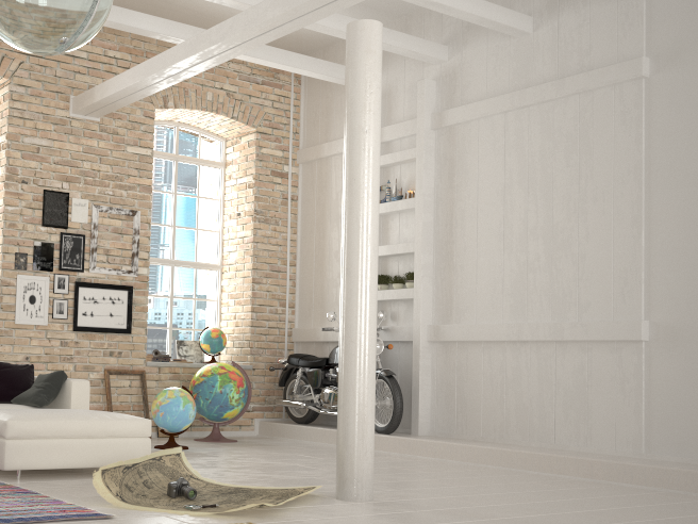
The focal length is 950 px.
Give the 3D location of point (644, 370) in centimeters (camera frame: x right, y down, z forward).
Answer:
(243, 91, 841)

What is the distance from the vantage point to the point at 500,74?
388 inches

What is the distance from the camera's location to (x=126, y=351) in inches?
402

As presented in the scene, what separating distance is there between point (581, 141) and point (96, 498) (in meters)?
5.63

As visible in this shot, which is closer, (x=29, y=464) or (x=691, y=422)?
(x=29, y=464)

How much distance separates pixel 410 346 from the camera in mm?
10402

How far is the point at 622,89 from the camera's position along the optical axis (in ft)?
28.9

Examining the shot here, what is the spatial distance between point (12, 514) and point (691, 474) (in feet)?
16.4

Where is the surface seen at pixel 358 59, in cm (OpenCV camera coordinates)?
(5, -132, 633)

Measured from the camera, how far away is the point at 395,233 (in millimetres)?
10726

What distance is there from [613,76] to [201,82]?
4651mm

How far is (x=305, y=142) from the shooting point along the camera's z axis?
1206 cm

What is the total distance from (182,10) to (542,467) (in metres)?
6.15

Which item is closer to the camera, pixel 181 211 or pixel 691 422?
pixel 691 422

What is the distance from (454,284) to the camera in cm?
1002

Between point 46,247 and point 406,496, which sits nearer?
point 406,496

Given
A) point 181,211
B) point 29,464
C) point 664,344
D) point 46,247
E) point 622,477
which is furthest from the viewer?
point 181,211

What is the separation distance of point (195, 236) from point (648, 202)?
545cm

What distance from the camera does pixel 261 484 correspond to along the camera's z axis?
21.8 feet

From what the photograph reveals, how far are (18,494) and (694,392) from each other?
5391 mm

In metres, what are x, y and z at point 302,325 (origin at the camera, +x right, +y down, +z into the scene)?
(-0.57, 0.78, 11.78)

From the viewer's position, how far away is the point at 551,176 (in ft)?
30.4

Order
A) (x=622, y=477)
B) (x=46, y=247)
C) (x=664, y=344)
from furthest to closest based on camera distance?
(x=46, y=247), (x=664, y=344), (x=622, y=477)
